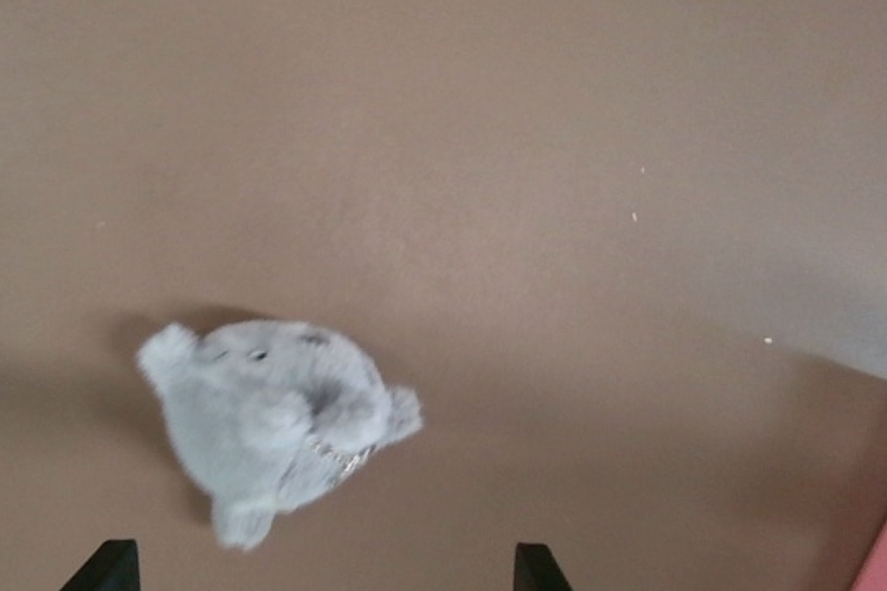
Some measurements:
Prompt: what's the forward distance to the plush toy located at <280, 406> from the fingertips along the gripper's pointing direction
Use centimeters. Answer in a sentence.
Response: Along the gripper's pointing direction, the plush toy located at <280, 406> lies ahead of the fingertips by 6.5 cm.

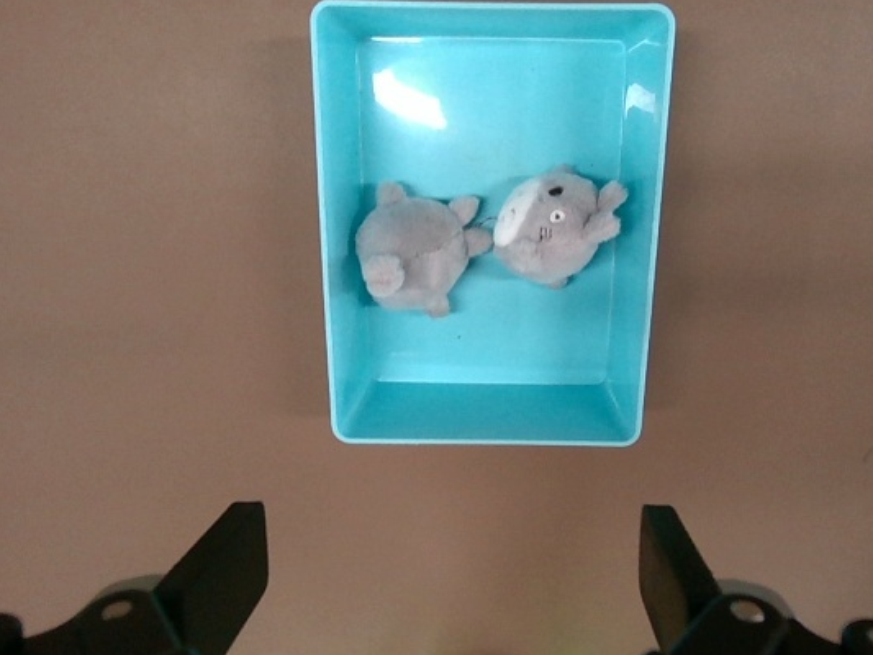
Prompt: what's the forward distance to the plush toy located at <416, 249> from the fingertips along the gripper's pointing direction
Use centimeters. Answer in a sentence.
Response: Along the gripper's pointing direction, the plush toy located at <416, 249> lies ahead of the fingertips by 33.6 cm.

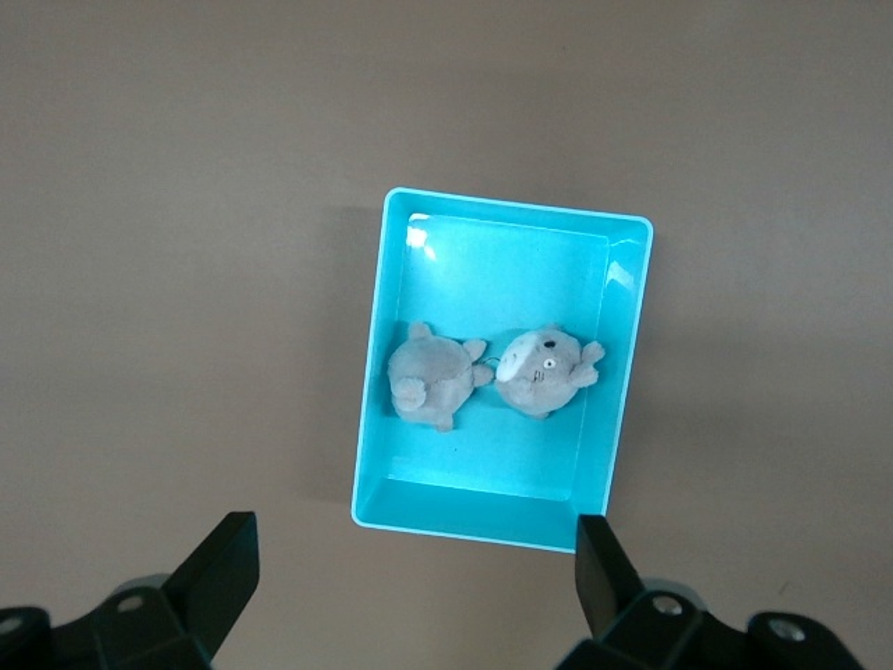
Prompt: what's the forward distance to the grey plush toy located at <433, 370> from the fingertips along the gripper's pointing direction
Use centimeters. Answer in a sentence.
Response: Along the gripper's pointing direction, the grey plush toy located at <433, 370> lies ahead of the fingertips by 37.5 cm.

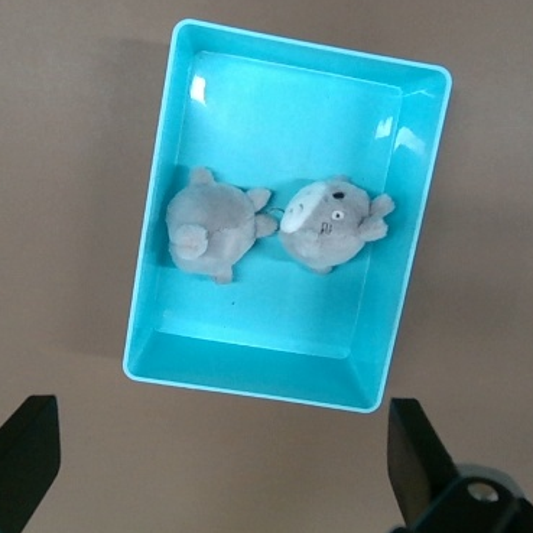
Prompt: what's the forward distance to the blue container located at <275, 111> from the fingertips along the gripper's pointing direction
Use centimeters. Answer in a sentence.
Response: Along the gripper's pointing direction, the blue container located at <275, 111> lies ahead of the fingertips by 42.8 cm.

